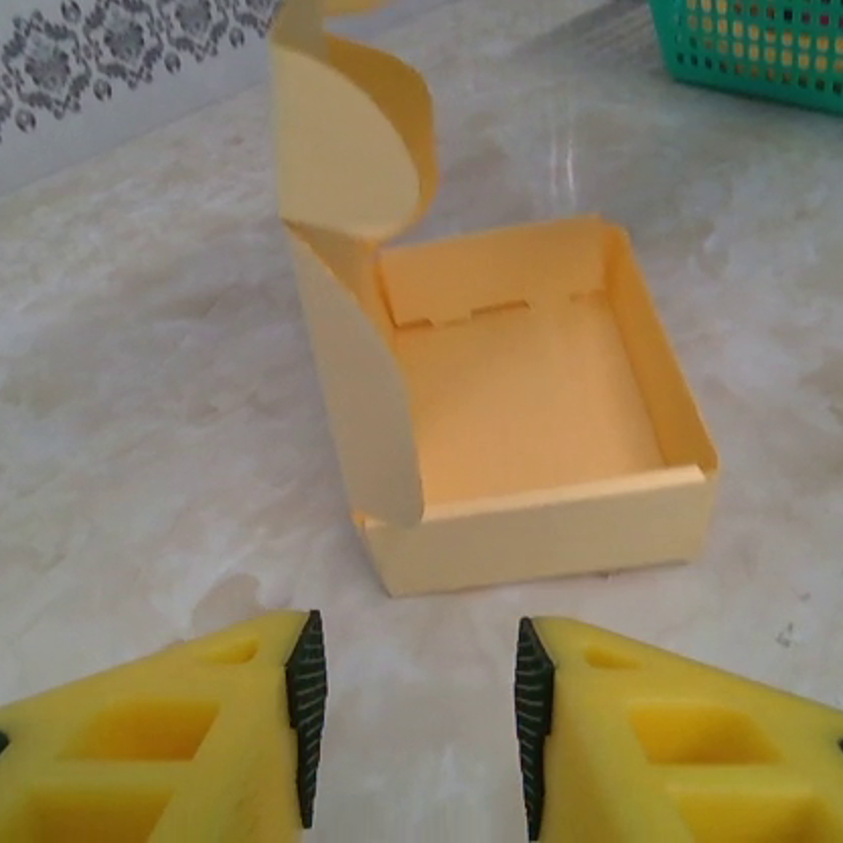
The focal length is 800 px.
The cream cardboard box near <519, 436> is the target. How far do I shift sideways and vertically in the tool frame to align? Right by 3.9 centimetres, down by 8.9 centimetres.
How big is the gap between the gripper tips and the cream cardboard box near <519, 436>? 22.0 centimetres.
